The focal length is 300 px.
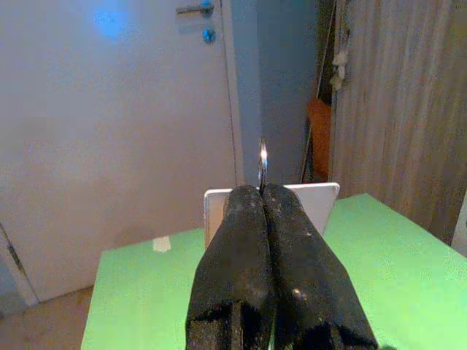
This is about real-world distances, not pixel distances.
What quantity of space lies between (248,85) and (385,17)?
513mm

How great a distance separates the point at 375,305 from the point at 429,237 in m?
0.220

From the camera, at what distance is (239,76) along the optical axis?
1.102 metres

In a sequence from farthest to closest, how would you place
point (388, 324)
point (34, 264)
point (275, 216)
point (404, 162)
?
point (34, 264) > point (404, 162) > point (388, 324) > point (275, 216)

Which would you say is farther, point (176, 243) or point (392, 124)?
point (392, 124)

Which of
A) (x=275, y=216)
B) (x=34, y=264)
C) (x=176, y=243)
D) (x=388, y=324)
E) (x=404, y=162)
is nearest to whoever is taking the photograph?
(x=275, y=216)

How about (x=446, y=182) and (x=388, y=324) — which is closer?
(x=388, y=324)

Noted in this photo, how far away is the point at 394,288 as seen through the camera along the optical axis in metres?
0.444

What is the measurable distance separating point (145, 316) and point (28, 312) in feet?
2.956

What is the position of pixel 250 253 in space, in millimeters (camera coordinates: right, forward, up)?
(3, 62, -16)

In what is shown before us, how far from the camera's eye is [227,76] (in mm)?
1081

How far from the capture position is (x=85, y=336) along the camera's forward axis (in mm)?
400

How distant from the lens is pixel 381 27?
769 mm

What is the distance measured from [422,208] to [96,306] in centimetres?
79.2

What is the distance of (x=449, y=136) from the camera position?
2.246ft

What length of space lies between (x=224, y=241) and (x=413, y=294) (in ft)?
1.566

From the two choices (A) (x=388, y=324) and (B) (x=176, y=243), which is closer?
(A) (x=388, y=324)

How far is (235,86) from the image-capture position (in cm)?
110.8

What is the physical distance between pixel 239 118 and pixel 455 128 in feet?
2.315

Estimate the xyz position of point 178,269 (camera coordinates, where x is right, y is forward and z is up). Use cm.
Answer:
(-9.9, 50.3, -15.8)

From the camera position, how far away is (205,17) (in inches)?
38.26

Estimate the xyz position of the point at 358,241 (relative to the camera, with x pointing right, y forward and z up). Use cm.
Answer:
(22.4, 54.5, -12.0)

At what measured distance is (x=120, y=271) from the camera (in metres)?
0.507
